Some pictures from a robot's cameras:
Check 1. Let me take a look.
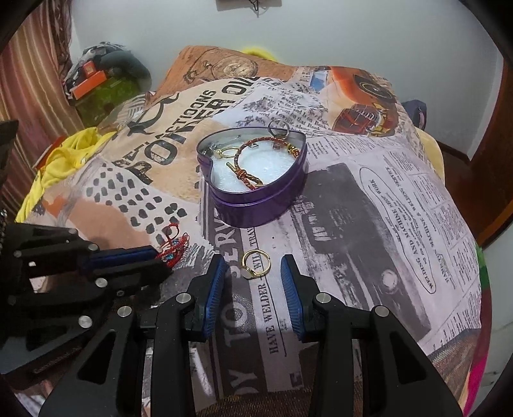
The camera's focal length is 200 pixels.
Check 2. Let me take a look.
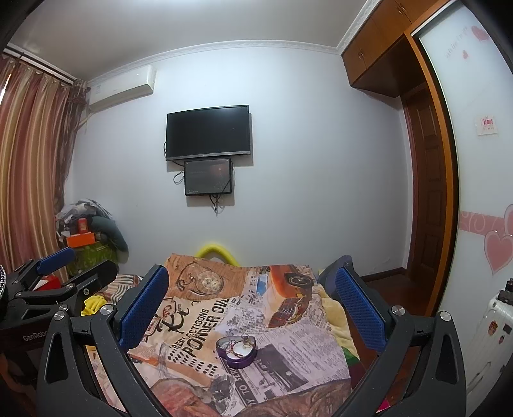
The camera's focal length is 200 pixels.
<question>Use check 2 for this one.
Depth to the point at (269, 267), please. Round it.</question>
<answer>~105 cm</answer>
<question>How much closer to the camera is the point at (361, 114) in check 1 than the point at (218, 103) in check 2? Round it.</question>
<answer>129 cm</answer>
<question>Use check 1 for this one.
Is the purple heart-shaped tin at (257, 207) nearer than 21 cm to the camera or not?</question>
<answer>yes</answer>
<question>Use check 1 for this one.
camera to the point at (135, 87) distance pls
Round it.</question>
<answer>~122 cm</answer>
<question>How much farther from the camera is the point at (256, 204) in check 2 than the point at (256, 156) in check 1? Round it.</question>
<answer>147 cm</answer>
